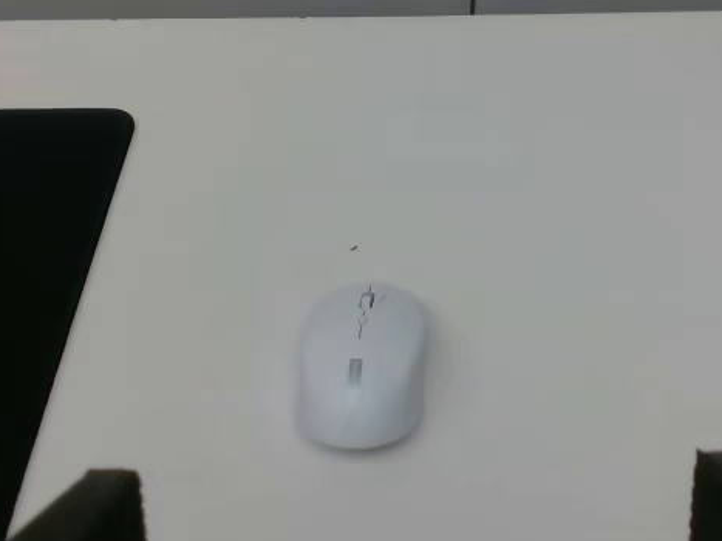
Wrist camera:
Question: What's the depth of the point at (220,396) in this frame? Measure in cm.
Answer: 44.9

Question: What's the depth of the point at (510,535) in this frame? Measure in cm.
Answer: 39.9

Question: What's the depth of the point at (469,458) in this frame? Measure in cm.
Answer: 42.4

Question: What's the depth of the point at (217,40) in this frame? Measure in cm.
Answer: 65.5

